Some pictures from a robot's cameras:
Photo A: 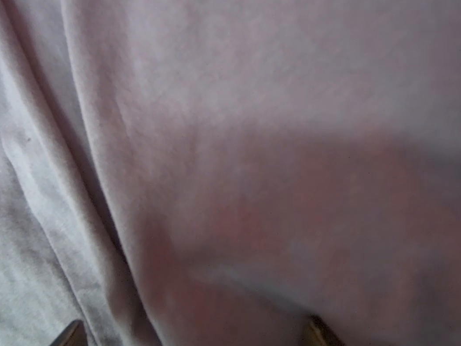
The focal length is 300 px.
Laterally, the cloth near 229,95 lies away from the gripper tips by 1.1 centimetres right.
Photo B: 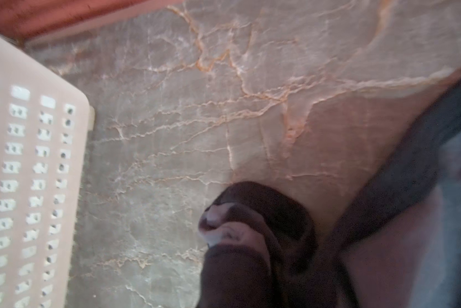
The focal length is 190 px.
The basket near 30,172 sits 15.3 centimetres from the gripper's fingertips.
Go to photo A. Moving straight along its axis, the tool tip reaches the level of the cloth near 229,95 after 2.7 centimetres.
